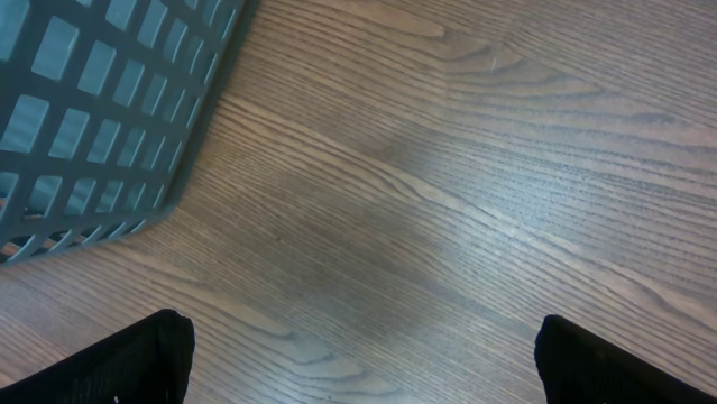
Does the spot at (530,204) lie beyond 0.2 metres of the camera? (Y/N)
Y.
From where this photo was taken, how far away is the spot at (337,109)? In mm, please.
Around 312 millimetres.
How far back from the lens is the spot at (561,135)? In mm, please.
Around 285 millimetres.
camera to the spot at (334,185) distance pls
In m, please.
Around 0.31 metres.
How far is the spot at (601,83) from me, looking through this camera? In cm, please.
Around 28 centimetres.
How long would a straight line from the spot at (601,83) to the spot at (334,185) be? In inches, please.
Around 9 inches.
